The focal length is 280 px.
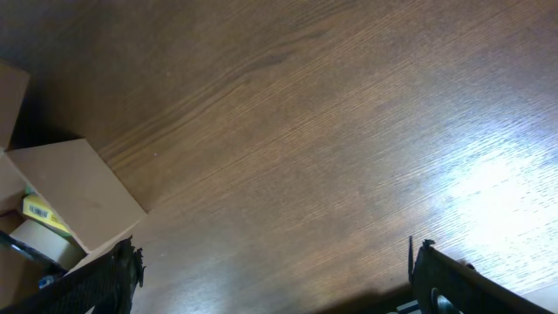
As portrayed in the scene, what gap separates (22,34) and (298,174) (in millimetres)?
398

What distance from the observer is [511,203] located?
12.34 inches

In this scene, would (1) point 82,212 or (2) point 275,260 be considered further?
(2) point 275,260

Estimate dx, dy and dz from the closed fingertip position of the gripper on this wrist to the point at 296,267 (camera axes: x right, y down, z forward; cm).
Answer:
(2.7, 11.1, 27.6)

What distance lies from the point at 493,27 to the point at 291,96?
21.5cm

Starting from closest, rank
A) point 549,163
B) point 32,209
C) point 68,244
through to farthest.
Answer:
point 549,163
point 32,209
point 68,244

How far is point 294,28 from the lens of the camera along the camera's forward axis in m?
0.311

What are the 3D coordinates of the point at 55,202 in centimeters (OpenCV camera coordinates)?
(-23.1, 4.9, 29.2)

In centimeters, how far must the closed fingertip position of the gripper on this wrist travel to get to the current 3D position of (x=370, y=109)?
26.0

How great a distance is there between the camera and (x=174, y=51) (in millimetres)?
337

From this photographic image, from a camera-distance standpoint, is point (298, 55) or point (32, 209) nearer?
point (298, 55)

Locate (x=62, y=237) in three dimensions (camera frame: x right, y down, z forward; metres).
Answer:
(-0.276, 0.105, 0.361)

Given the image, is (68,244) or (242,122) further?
(68,244)

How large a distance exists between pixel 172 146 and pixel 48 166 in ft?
0.433

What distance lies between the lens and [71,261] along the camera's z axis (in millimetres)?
369

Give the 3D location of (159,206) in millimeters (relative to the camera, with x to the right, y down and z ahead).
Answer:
(-158, 68, 383)

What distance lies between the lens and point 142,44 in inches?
13.43

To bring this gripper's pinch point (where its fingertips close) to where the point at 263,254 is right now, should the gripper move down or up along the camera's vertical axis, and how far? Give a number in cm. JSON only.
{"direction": "down", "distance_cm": 9.5}

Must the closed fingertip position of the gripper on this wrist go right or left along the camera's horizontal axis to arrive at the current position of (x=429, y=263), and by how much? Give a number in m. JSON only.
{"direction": "right", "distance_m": 0.046}

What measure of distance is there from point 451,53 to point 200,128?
0.955ft

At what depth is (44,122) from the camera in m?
0.383

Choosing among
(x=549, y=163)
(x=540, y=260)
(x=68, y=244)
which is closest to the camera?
(x=549, y=163)

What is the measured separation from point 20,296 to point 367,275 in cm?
45.4

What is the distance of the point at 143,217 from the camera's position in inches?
14.91

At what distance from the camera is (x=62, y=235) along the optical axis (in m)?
0.362

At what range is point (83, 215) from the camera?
1.015 feet

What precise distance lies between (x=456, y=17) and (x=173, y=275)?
18.49 inches
